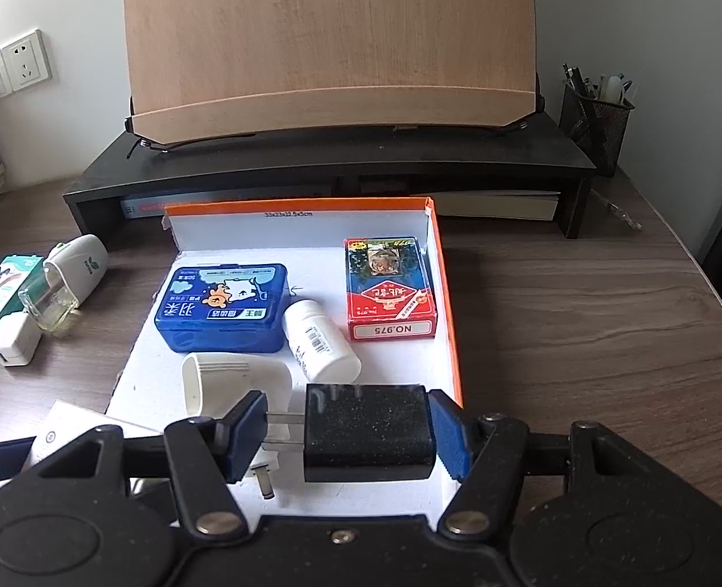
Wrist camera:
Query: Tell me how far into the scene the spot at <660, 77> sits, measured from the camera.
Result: 431 mm
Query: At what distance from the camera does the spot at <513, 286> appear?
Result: 325 mm
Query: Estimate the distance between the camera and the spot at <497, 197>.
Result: 366 mm
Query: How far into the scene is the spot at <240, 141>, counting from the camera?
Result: 369 mm
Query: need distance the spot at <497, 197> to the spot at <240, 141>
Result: 241 mm
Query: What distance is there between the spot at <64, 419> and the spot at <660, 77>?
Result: 723 mm
